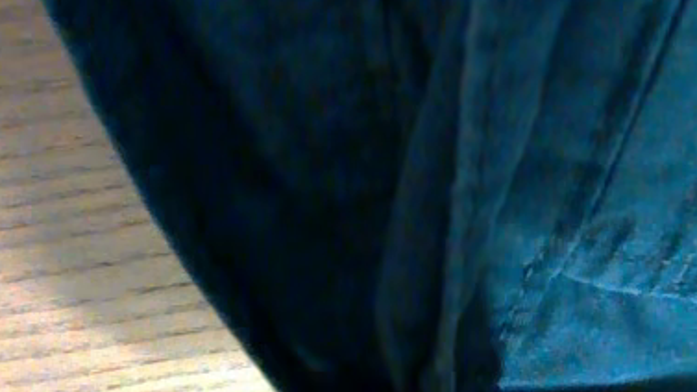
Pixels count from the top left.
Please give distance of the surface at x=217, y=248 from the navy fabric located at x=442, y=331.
35 millimeters.
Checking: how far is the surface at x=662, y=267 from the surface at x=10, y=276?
98 millimeters.
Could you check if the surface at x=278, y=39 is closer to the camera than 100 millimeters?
Yes.
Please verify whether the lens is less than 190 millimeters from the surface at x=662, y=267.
Yes.
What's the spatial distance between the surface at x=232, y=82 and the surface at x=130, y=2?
14 millimeters.
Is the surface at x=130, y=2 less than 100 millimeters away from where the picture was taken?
Yes.
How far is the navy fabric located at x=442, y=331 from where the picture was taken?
90 millimeters.
